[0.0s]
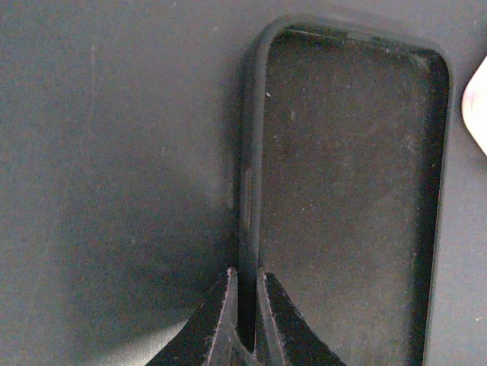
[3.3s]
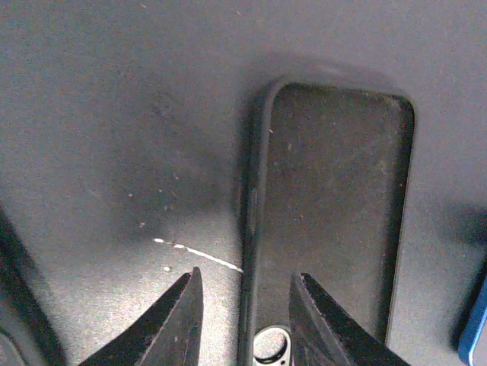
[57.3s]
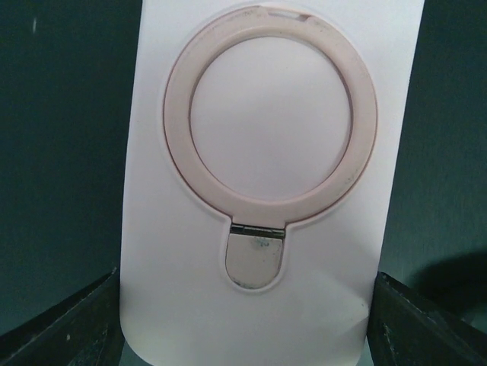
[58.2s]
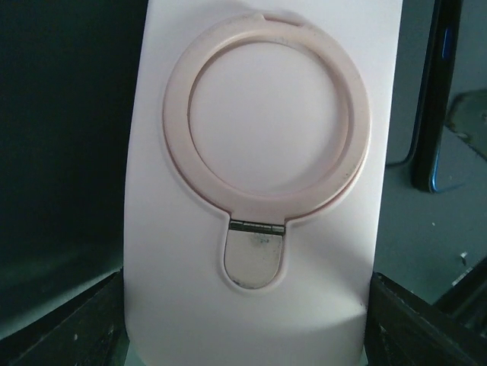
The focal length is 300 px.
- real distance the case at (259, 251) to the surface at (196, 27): 6 centimetres
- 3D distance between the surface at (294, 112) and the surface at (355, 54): 2 centimetres
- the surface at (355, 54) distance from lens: 8 centimetres
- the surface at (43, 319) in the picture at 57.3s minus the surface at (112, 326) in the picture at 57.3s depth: -2 centimetres
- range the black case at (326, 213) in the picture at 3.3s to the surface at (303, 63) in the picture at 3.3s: 7 centimetres
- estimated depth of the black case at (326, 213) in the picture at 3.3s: 14 centimetres
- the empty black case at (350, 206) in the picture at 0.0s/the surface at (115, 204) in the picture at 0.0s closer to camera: The surface at (115, 204) in the picture at 0.0s
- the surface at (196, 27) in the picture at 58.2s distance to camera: 8 centimetres
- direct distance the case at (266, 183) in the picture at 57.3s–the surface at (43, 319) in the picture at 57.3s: 6 centimetres
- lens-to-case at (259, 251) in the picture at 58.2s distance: 8 centimetres
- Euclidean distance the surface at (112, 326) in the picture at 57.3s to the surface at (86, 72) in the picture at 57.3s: 7 centimetres
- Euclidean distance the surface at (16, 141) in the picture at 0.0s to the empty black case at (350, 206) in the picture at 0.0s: 11 centimetres
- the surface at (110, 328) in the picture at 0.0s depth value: 9 centimetres
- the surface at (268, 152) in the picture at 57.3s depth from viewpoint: 8 centimetres
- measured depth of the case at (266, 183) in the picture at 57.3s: 8 centimetres
